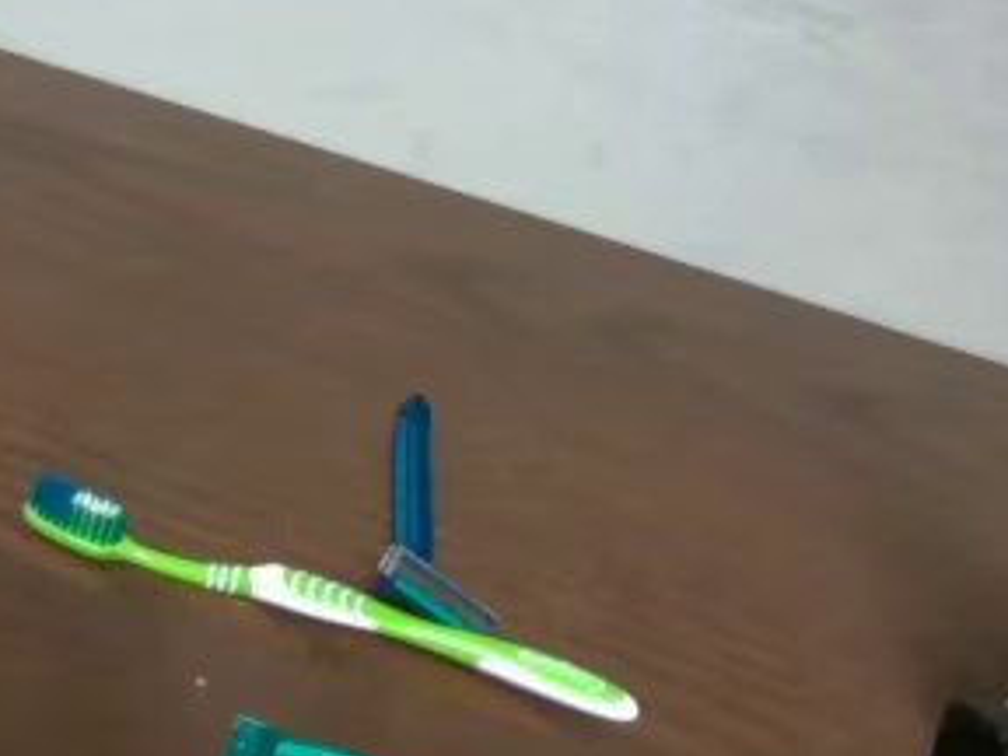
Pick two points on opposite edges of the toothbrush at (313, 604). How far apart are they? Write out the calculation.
Actual size ≈ 18.4 cm
Endpoints: (32, 501), (630, 720)
Apparent size = √((630 - 32)² + (720 - 501)²) = 637 px
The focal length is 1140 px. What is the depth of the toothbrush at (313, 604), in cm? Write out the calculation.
Depth = focal length × actual size / apparent size = 1140 × 18.4 / 637 = 32.9 cm
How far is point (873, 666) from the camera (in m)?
0.377
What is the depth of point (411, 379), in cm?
45.2
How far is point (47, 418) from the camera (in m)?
0.377
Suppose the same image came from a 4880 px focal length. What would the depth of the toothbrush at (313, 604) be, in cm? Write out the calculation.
Depth = focal length × actual size / apparent size = 4880 × 18.4 / 637 = 141.0 cm
